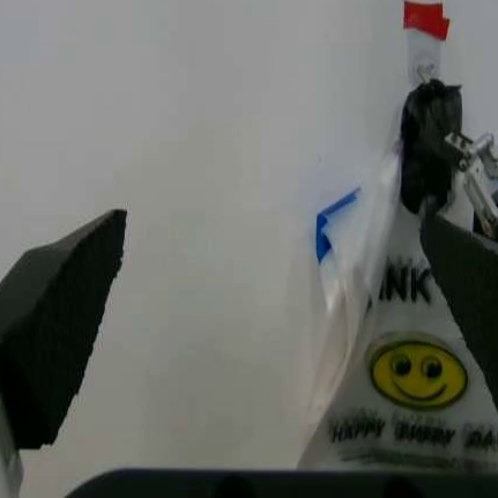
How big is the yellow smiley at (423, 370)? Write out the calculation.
Actual size ~ 11.0 cm
Edges: (370, 370), (466, 370)
Size in pixels = 466 - 370 = 96 px
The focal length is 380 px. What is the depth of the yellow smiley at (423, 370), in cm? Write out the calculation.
Distance = focal length * actual size / size in pixels = 380 * 11.0 / 96 = 43.5 cm
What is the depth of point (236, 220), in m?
0.452
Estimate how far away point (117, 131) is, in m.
0.432
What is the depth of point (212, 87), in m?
0.440
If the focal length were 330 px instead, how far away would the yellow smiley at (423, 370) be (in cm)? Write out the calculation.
Distance = focal length * actual size / size in pixels = 330 * 11.0 / 96 = 37.8 cm
